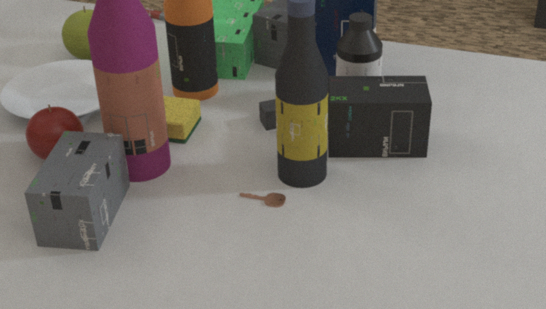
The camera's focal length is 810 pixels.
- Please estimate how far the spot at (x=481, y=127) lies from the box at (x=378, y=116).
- approx 17.1cm
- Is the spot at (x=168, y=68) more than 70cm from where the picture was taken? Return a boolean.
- True
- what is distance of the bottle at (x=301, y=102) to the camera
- Looks like 90.0cm.
